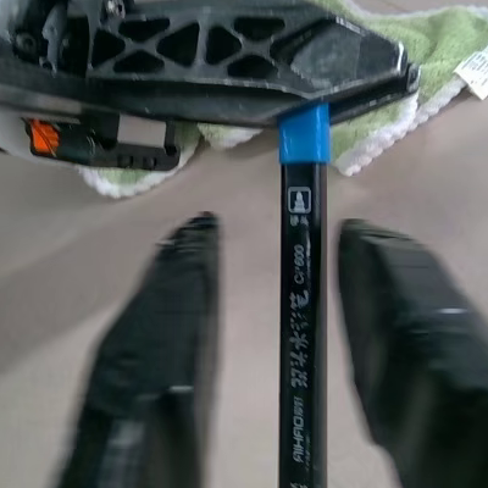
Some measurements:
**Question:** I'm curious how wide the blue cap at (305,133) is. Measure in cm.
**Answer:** 1

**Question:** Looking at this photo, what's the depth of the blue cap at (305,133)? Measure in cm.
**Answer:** 10

